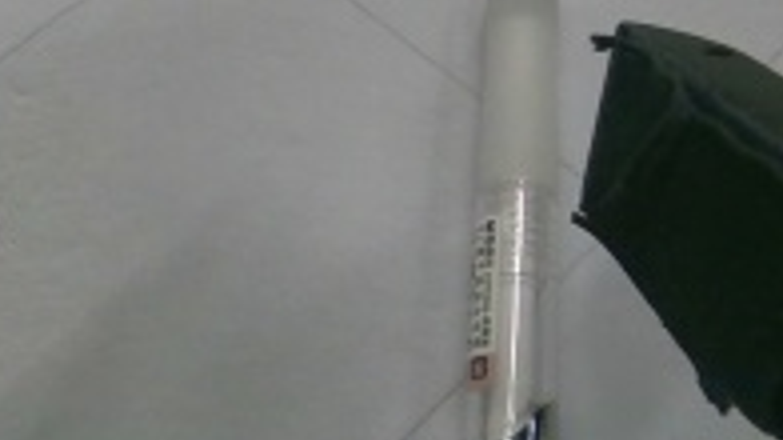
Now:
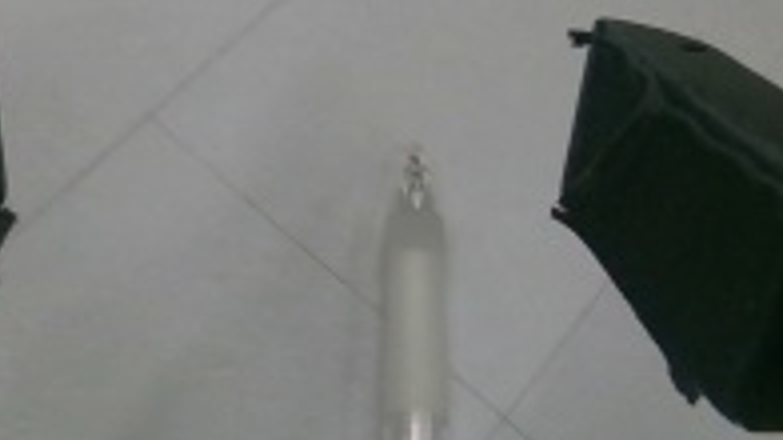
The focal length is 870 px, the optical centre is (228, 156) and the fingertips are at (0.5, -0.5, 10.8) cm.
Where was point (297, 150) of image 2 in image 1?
out of view
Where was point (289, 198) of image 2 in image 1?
out of view
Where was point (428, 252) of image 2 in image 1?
[538, 20]
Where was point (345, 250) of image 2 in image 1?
[438, 31]
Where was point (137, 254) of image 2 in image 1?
[201, 30]
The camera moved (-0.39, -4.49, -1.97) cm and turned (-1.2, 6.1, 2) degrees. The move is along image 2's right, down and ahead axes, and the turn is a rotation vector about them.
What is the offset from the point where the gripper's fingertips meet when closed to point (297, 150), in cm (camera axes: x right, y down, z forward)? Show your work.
In image 1: out of view, so can't triangulate
Depth by eye ≈ 18.5 cm
Right of the camera = (x - centre x) × depth / focal length = (297 - 228) × 18.5 / 870 = 1.5 cm
Down from the camera = (y - centre y) × depth / focal length = (150 - 156) × 18.5 / 870 = -0.1 cm
Offset = (right, down, depth) - fingertips = (1.5, -0.1, 18.5) - (0.5, -0.5, 10.8) = (1.0, 0.4, 7.7) cm
If I closed now, would that point be between the fingertips? no
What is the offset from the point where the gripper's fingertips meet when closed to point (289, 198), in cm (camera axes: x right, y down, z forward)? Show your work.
In image 1: out of view, so can't triangulate
Depth by eye ≈ 18.0 cm
Right of the camera = (x - centre x) × depth / focal length = (289 - 228) × 18.0 / 870 = 1.3 cm
Down from the camera = (y - centre y) × depth / focal length = (198 - 156) × 18.0 / 870 = 0.9 cm
Offset = (right, down, depth) - fingertips = (1.3, 0.9, 18.0) - (0.5, -0.5, 10.8) = (0.8, 1.4, 7.2) cm
If I closed now, would that point be between the fingertips? no
